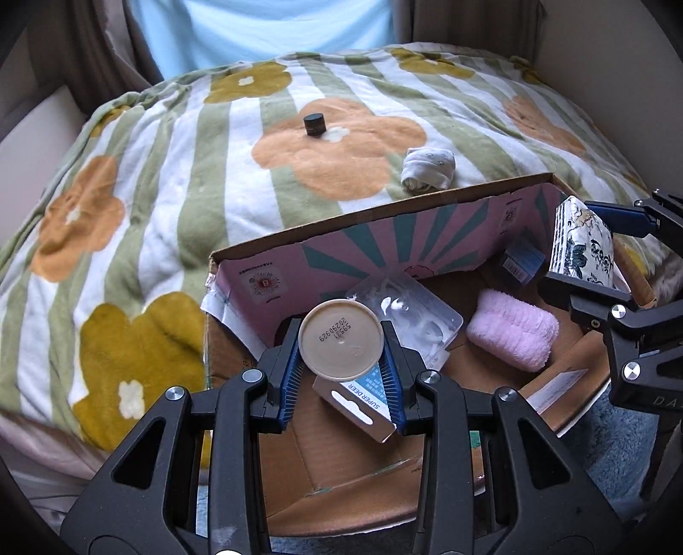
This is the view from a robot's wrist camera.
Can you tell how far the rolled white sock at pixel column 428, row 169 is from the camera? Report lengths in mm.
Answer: about 300 millimetres
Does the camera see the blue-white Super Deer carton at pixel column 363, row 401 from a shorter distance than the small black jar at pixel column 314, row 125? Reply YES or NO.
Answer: YES
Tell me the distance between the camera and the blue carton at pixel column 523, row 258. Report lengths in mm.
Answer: about 204 millimetres
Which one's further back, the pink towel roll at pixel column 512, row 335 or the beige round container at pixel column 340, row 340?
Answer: the pink towel roll
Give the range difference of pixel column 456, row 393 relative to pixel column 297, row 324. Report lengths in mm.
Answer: about -46 millimetres
